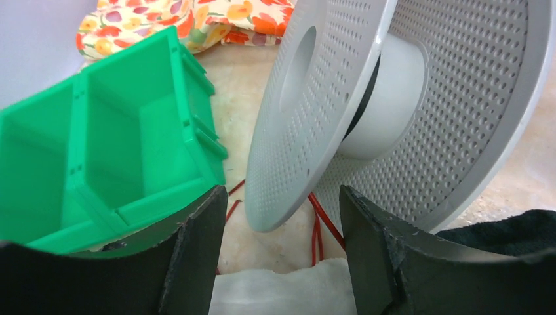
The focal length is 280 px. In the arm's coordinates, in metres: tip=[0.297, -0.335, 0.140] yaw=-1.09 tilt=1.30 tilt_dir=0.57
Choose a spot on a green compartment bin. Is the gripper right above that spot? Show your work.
Green compartment bin: pixel (139, 153)
Where the gripper would land: (282, 194)
Gap right in the picture ≈ -0.213 m
Gap up in the picture ≈ 0.100 m
Picture right, in the arm's axes = (cos(yaw), sin(yaw)) = (cos(-1.09), sin(-1.09)) = (0.462, -0.887)
Picture up, in the arm's axes = (-sin(yaw), cos(yaw)) = (0.887, 0.462)
Move = gap right · picture right + gap up · picture up = -0.213 · (0.462, -0.887) + 0.100 · (0.887, 0.462) = (-0.010, 0.235) m
Target = tip + move = (0.297, -0.335) + (-0.010, 0.235) = (0.287, -0.100) m
Length of the move = √((-0.010)² + 0.235²) = 0.235 m
Lined up (within 0.02 m)? 0.235 ≥ 0.02, so no
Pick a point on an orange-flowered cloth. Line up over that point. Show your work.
Orange-flowered cloth: pixel (244, 22)
Where the gripper would land: (282, 194)
Gap right in the picture ≈ -0.059 m
Gap up in the picture ≈ 0.208 m
Picture right, in the arm's axes = (cos(yaw), sin(yaw)) = (cos(-1.09), sin(-1.09)) = (0.462, -0.887)
Picture up, in the arm's axes = (-sin(yaw), cos(yaw)) = (0.887, 0.462)
Move = gap right · picture right + gap up · picture up = -0.059 · (0.462, -0.887) + 0.208 · (0.887, 0.462) = (0.157, 0.148) m
Target = tip + move = (0.297, -0.335) + (0.157, 0.148) = (0.454, -0.187) m
Length of the move = √(0.157² + 0.148²) = 0.216 m
Lined up before moving (within 0.02 m)? 0.216 ≥ 0.02, so no
